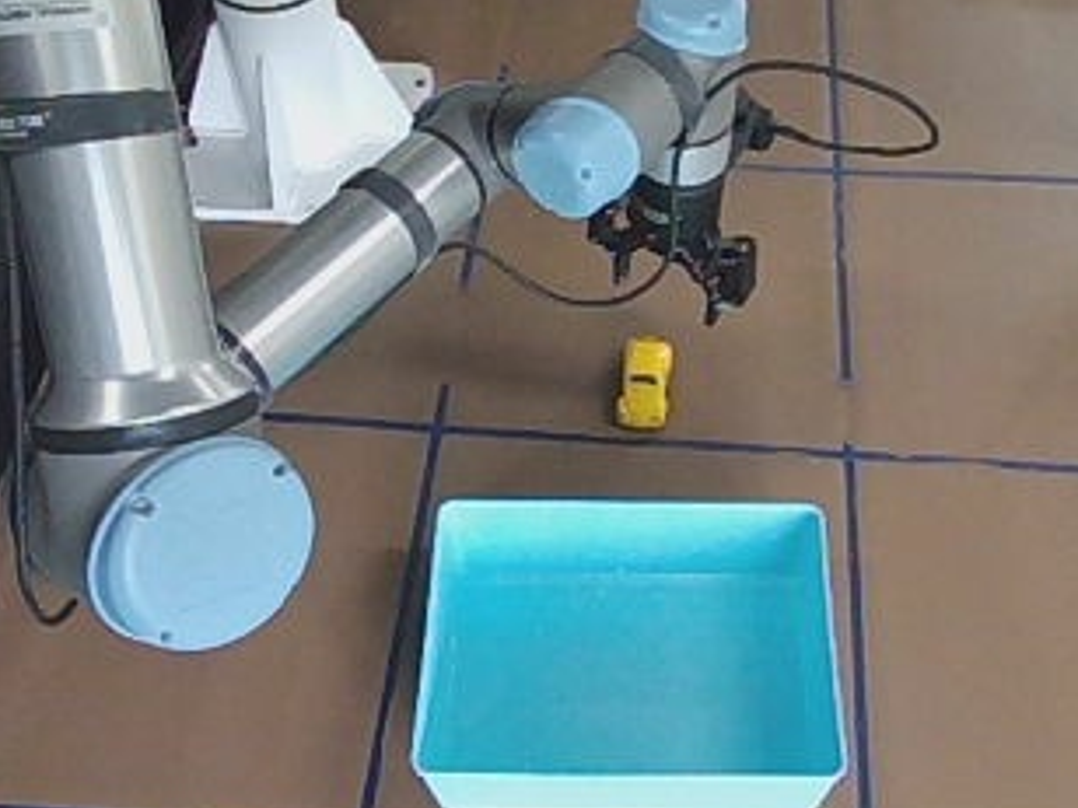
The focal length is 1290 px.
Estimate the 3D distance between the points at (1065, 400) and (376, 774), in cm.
75.0
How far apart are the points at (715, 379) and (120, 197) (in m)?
0.754
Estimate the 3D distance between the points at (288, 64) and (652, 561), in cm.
64.6
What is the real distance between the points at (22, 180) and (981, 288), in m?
1.004
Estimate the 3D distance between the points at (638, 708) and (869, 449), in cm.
35.5
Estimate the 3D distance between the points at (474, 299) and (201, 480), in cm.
74.2
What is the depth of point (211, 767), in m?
1.056
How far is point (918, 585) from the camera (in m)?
1.155
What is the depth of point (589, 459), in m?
1.232
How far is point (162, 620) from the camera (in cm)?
65.4
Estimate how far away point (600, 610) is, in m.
1.130
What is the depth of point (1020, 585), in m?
1.156
